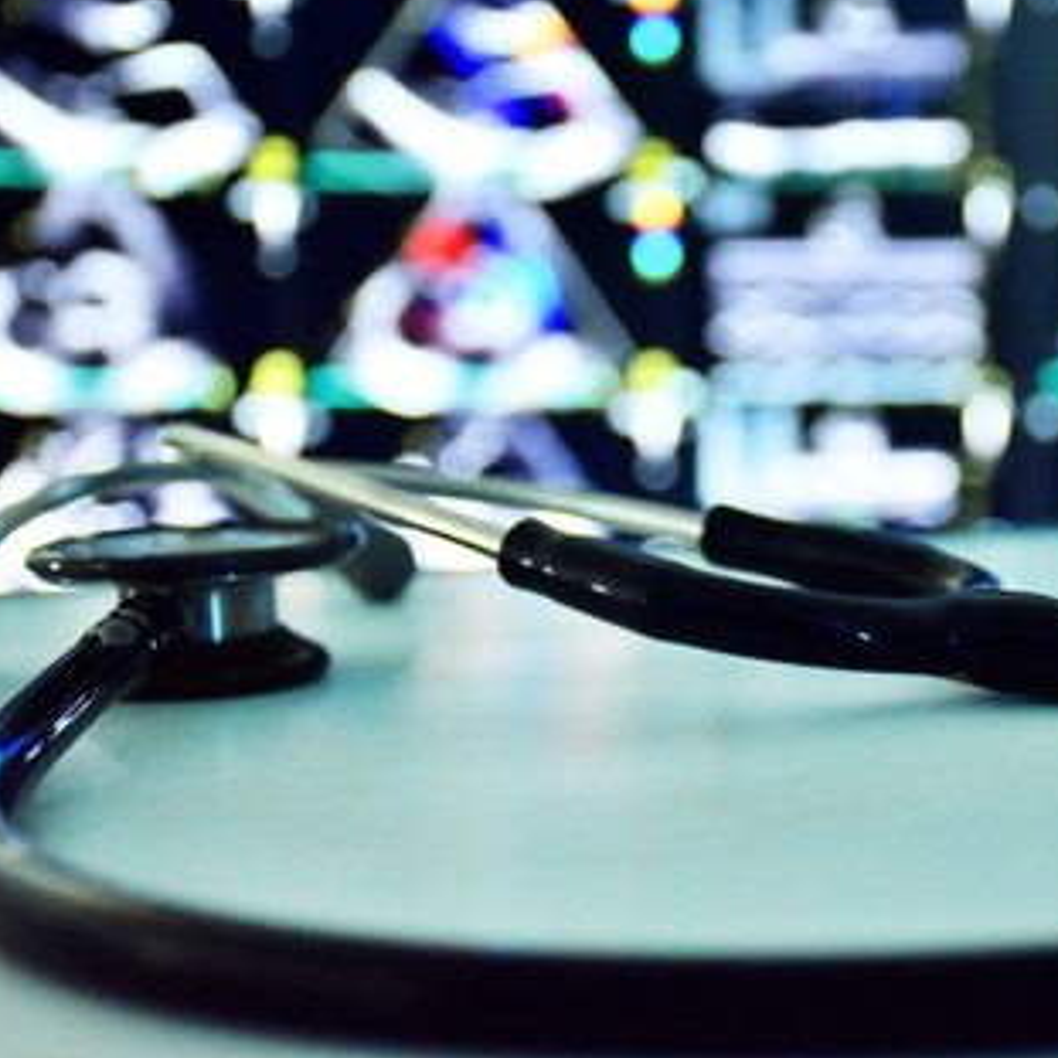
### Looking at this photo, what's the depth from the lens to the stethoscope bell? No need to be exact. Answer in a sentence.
In this image, the depth of the stethoscope bell is roughly 418 mm.

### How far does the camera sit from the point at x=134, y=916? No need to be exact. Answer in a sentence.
From the lens, the point at x=134, y=916 is about 297 mm away.

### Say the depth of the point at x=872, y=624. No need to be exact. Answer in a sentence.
From the lens, the point at x=872, y=624 is about 389 mm away.

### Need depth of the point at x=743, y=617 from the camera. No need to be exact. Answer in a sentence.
The distance between the camera and the point at x=743, y=617 comes out to 381 mm.

